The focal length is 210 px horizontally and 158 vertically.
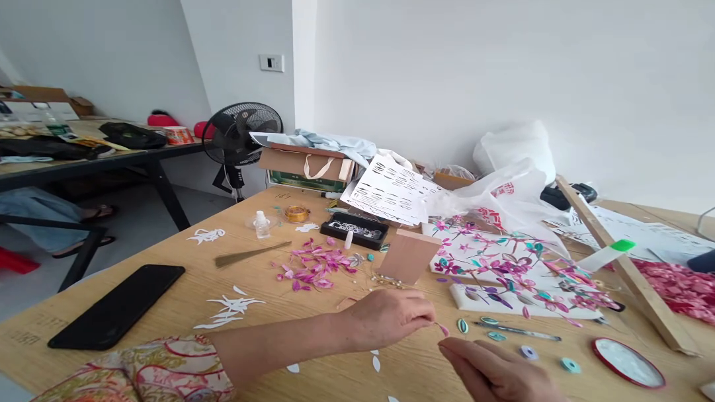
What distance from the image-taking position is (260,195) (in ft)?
2.29

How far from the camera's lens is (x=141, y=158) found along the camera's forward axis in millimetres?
942

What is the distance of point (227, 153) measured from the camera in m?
1.06

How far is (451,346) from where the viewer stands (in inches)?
7.98

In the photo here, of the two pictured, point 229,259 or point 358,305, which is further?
point 229,259

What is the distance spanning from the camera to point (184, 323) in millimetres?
293

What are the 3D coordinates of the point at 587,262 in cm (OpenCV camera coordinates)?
(54.3, 19.3, 52.5)

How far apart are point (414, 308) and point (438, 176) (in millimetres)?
711

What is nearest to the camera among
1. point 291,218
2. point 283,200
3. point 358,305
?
point 358,305

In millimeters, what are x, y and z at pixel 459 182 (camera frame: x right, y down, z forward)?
(373, -90, 794)

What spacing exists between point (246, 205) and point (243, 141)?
49.1 centimetres

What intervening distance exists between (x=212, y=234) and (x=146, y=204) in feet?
5.35

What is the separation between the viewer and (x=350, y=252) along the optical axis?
48.2cm

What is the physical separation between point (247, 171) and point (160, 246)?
0.83 metres

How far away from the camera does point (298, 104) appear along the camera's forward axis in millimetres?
988

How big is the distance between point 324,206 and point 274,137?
30.9 cm

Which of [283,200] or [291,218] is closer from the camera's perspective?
[291,218]

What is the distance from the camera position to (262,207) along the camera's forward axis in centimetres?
61.8

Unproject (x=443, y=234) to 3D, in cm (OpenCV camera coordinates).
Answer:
(22.7, 11.8, 56.9)

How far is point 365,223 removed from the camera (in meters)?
0.58

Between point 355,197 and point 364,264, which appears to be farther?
point 355,197

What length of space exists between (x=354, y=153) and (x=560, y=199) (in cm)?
91.1

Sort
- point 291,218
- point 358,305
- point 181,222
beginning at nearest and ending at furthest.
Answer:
point 358,305, point 291,218, point 181,222
